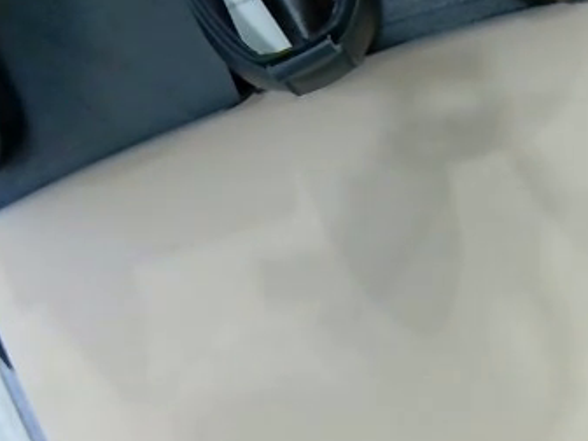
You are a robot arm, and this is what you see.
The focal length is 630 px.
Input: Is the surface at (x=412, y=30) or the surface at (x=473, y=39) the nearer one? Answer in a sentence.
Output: The closer one is the surface at (x=412, y=30).
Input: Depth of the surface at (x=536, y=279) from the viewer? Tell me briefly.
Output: About 34.9 cm.
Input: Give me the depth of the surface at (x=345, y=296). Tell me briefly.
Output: Roughly 37.5 cm from the viewpoint.
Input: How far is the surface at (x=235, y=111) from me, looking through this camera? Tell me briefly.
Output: 37.3 cm.
